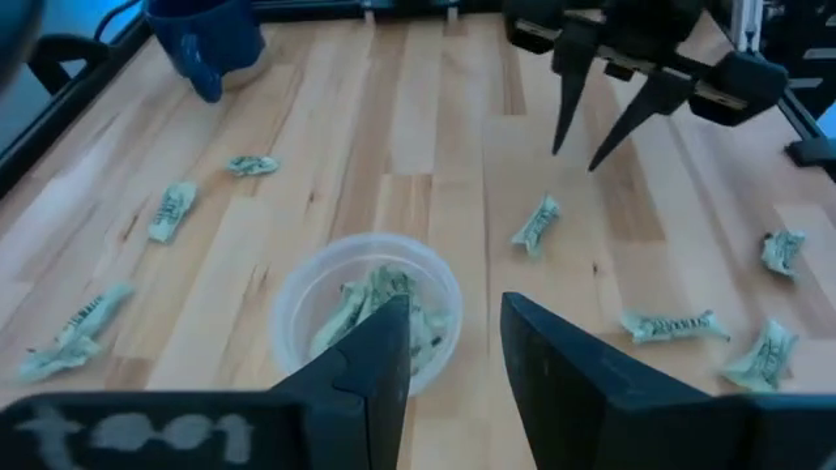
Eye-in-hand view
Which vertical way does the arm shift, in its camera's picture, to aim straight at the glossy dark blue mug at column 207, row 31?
For pointing at the glossy dark blue mug at column 207, row 31, the required shift in the wrist image is up.
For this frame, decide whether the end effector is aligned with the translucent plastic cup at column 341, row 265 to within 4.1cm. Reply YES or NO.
NO
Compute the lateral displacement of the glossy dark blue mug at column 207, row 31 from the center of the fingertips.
Taken left-right from the claw, the glossy dark blue mug at column 207, row 31 is located 22.6cm left.
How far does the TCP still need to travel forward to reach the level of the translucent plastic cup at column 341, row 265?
Along where the gripper points, the separation between its tips and the translucent plastic cup at column 341, row 265 is 15.1cm.
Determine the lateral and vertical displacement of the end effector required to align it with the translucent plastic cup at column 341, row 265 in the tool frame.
In the tool frame, pointing the fingers straight at the translucent plastic cup at column 341, row 265 calls for a shift of 6.1cm left and 5.2cm down.
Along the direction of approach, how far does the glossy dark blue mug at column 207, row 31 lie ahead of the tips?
Counting only the direction the gripper points, the glossy dark blue mug at column 207, row 31 is ahead of the jaw tips by 36.7cm.
